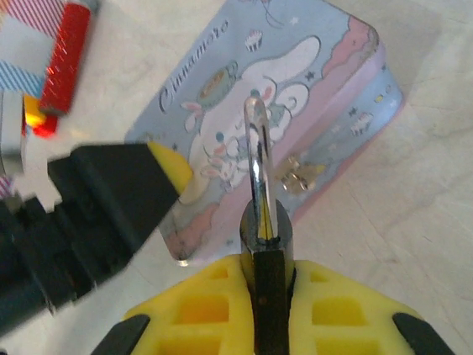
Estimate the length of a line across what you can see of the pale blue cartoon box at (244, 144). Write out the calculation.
True span: about 17.2 cm
Edge pixels: (168, 246), (344, 12)
Span in the image = sqrt((344 - 168)^2 + (246 - 12)^2) = 293 px
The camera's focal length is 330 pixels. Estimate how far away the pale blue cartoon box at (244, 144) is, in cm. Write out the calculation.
Depth = focal length * true span / span in the image = 330 * 17.2 / 293 = 19.4 cm
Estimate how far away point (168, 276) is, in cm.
29.9
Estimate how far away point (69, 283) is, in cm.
14.9
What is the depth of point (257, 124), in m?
0.073
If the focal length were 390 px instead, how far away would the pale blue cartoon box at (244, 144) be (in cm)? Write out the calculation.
Depth = focal length * true span / span in the image = 390 * 17.2 / 293 = 22.9 cm
